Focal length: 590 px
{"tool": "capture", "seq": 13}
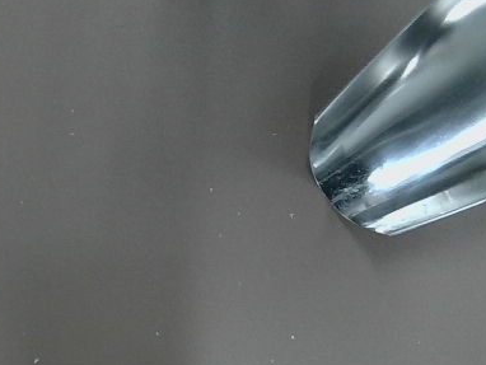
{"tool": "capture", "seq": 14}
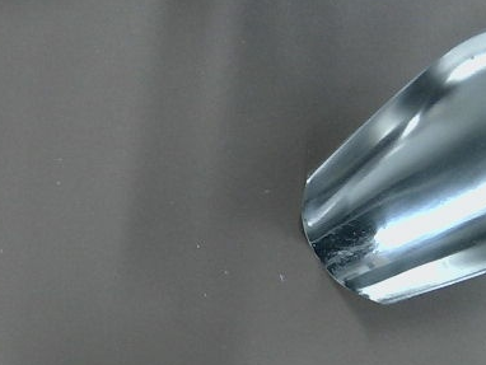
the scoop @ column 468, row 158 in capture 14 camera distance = 27.6 cm
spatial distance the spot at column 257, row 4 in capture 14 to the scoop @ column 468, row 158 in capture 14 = 13.0 cm
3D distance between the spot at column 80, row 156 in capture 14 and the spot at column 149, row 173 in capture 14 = 3.6 cm
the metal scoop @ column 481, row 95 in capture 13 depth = 28.8 cm
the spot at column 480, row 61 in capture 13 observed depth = 28.9 cm
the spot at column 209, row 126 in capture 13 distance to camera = 30.9 cm
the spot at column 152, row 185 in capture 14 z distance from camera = 29.5 cm
